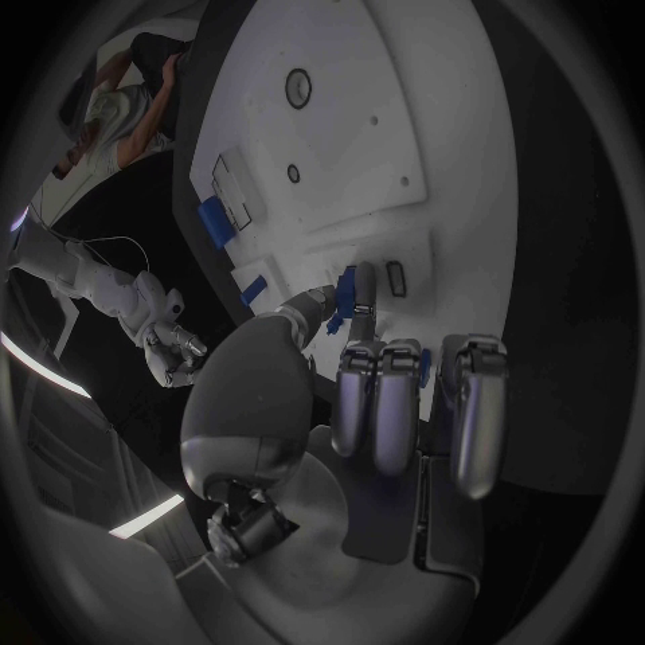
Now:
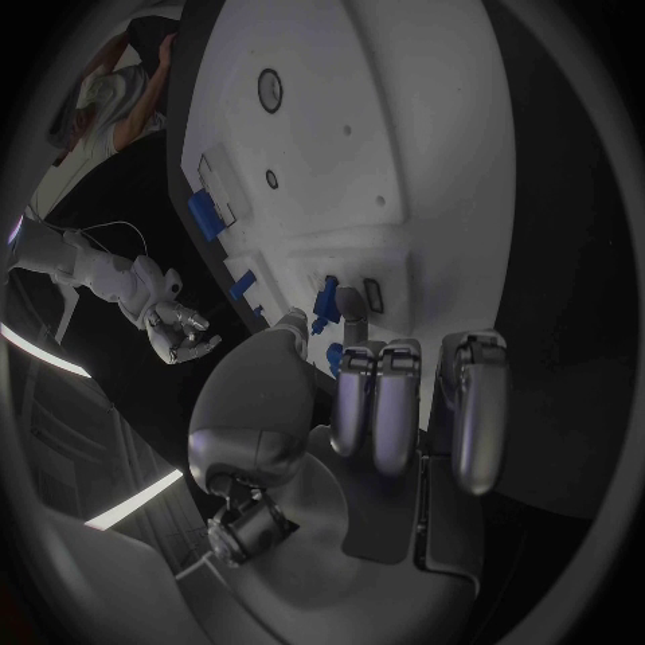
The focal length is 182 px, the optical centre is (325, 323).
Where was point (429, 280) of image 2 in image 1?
[449, 256]
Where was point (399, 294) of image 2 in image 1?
[422, 273]
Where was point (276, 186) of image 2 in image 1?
[297, 180]
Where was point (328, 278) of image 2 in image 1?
[348, 269]
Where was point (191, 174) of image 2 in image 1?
[200, 184]
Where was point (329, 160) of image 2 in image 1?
[355, 148]
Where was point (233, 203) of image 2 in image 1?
[248, 203]
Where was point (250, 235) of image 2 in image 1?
[262, 240]
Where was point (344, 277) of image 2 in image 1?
[367, 262]
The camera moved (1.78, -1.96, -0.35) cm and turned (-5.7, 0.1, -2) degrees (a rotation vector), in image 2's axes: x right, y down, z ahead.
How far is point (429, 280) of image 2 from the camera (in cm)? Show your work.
In image 1: (449, 256)
Lens distortion: too large to triangulate
Depth ≈ 9.5 cm
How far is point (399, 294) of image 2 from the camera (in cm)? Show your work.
In image 1: (422, 273)
Lens distortion: too large to triangulate
Depth ≈ 10.6 cm
